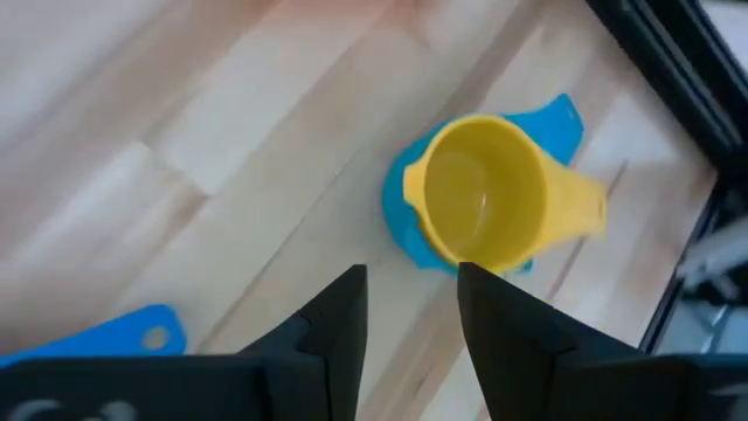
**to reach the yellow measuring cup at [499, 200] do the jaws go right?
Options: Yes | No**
Yes

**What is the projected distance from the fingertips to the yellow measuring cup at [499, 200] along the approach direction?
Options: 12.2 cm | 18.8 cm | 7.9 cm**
12.2 cm

